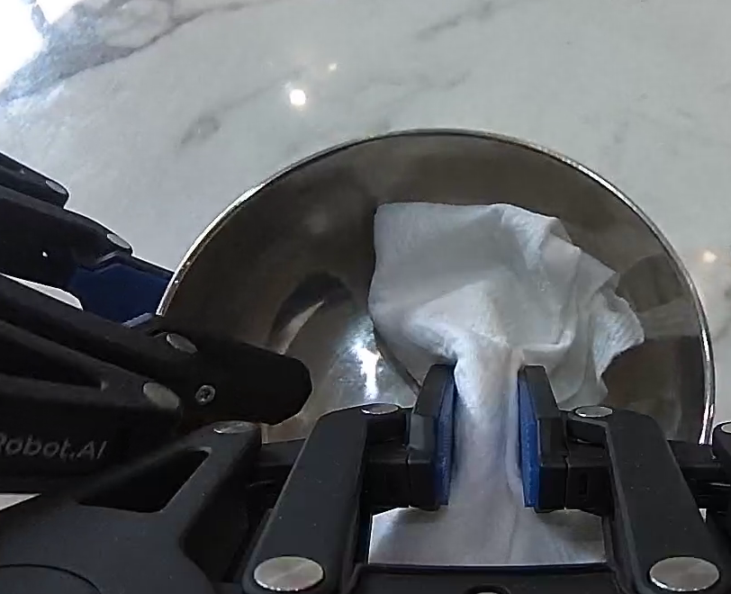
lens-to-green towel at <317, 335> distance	no green towel in this image
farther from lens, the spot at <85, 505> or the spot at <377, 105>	the spot at <377, 105>
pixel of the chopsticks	chopsticks not found
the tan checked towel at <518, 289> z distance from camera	can't see any tan checked towel
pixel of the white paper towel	<492, 281>
